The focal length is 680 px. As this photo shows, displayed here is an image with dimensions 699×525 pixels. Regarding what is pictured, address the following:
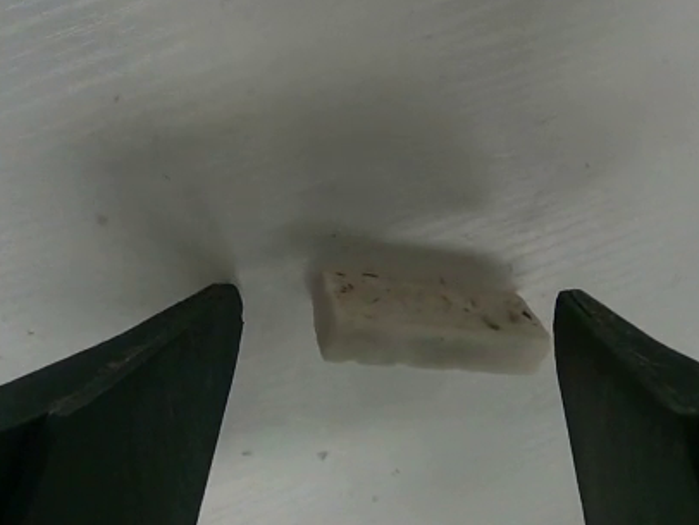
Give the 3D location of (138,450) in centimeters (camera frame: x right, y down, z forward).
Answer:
(-3.0, 2.7, 10.3)

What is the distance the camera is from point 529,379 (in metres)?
0.19

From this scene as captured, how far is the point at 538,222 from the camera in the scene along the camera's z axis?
160 millimetres

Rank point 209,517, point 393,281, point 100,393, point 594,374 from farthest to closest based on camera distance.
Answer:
point 209,517, point 393,281, point 594,374, point 100,393

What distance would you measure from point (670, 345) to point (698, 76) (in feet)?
0.28

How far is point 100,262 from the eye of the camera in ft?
0.46

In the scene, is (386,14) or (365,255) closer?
(386,14)

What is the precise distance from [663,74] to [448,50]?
2.10 inches

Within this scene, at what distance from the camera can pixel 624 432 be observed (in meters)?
0.10

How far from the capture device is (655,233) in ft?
0.56

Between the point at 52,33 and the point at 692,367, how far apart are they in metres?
0.12

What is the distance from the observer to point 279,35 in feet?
0.41

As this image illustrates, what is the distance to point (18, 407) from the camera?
0.280 feet

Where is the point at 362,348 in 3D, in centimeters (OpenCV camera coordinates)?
(0.3, 1.8, 14.5)

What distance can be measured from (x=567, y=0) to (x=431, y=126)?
0.04 meters

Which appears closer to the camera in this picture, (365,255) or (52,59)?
(52,59)

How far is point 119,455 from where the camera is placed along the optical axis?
0.317ft

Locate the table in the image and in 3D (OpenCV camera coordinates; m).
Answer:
[684,6], at (0.073, -0.056, 0.136)
